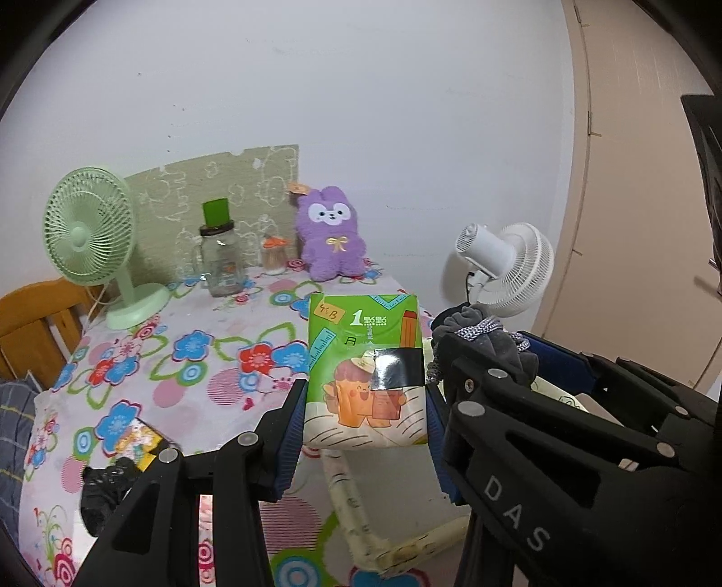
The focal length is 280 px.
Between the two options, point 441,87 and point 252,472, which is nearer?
point 252,472

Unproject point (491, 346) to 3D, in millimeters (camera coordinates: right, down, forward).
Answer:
(61, 15, 122)

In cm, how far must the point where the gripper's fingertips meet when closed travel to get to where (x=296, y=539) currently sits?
16.3

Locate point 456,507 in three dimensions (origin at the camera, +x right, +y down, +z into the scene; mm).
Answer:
(80, 166, 189)

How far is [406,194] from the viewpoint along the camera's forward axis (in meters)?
0.69

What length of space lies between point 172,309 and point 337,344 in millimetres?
505

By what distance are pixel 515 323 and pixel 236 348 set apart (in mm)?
1182

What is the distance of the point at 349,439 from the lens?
0.10 m

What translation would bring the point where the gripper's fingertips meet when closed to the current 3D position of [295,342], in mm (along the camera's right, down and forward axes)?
(-99, 4, 262)

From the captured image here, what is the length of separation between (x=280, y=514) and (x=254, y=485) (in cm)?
18.1

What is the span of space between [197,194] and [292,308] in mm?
361

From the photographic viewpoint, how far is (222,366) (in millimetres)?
339

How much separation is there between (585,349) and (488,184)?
779 millimetres

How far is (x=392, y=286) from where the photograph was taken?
0.55 meters

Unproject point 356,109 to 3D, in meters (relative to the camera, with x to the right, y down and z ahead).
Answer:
(-0.017, -0.485, 0.525)

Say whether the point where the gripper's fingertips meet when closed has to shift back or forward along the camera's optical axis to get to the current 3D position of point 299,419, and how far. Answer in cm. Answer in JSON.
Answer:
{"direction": "back", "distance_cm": 3.4}

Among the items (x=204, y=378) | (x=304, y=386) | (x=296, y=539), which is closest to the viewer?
(x=304, y=386)

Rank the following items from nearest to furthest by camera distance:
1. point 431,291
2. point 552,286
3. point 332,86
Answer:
point 332,86, point 431,291, point 552,286

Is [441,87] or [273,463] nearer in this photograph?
[273,463]

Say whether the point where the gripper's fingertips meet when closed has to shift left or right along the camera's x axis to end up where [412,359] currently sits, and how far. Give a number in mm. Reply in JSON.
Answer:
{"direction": "right", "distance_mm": 20}

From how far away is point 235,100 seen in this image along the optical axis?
1.370ft

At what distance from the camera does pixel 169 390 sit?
0.29 metres

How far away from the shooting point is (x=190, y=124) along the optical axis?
0.41 m

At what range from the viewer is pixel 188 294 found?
0.51 meters

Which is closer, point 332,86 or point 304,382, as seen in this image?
point 304,382

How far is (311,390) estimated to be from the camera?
106mm

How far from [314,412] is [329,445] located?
0.047 ft
